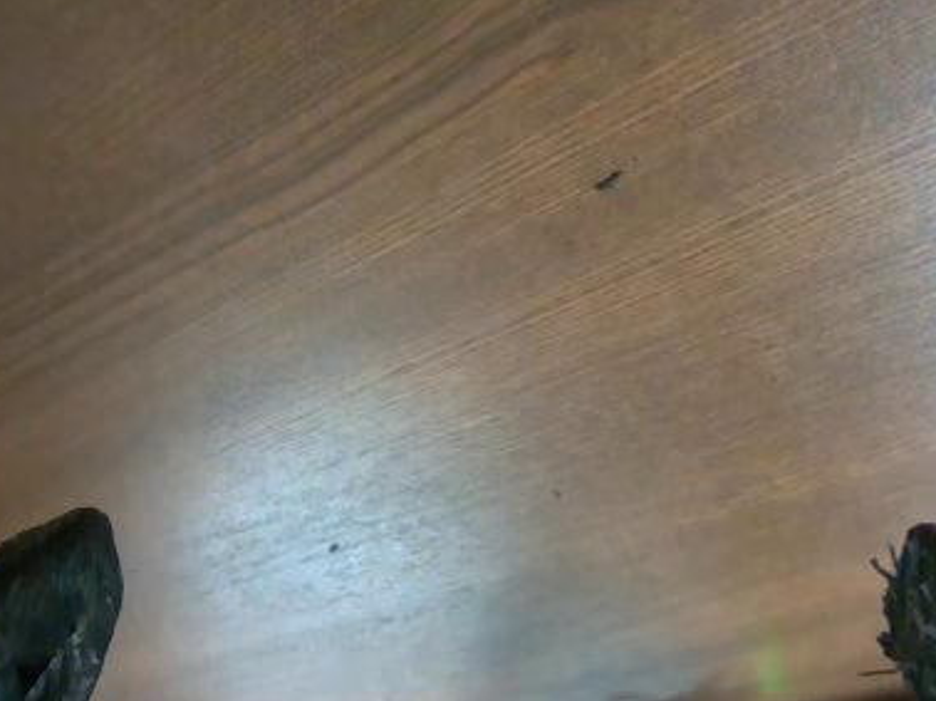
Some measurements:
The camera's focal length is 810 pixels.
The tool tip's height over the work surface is 174 millimeters.
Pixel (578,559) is 0 millimeters above the work surface.
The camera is 241 millimeters above the work surface.
